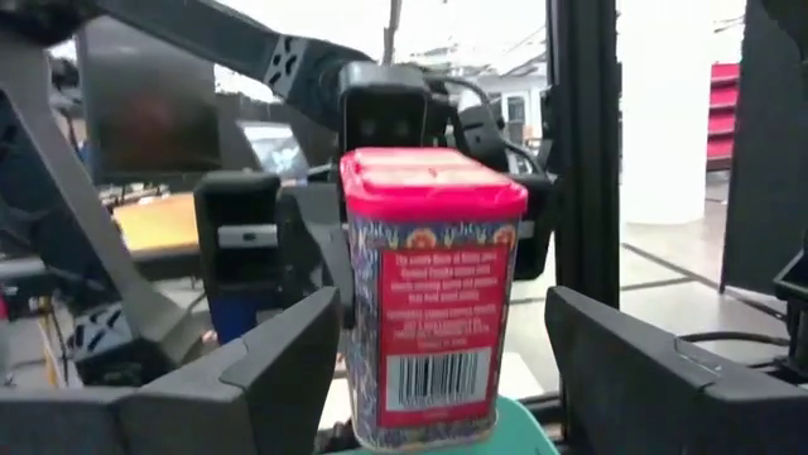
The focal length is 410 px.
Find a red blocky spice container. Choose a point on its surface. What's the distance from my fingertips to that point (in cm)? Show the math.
Where the fingertips would meet: pixel (445, 302), depth: about 11.0 cm
Red blocky spice container: pixel (436, 209), depth: about 10.2 cm
Forward = object depth - fingertip depth = 10.2 - 11.0 = -0.8 cm
Right of the fingertips: about -0.3 cm
Down from the fingertips: about -2.4 cm
Total distance = sqrt(forward^2 + right^2 + down^2) = sqrt((-0.8)^2 + (-0.3)^2 + (-2.4)^2) = 2.5 cm
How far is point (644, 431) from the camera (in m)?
0.069
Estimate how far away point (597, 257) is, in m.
0.284
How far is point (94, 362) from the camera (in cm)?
28.0
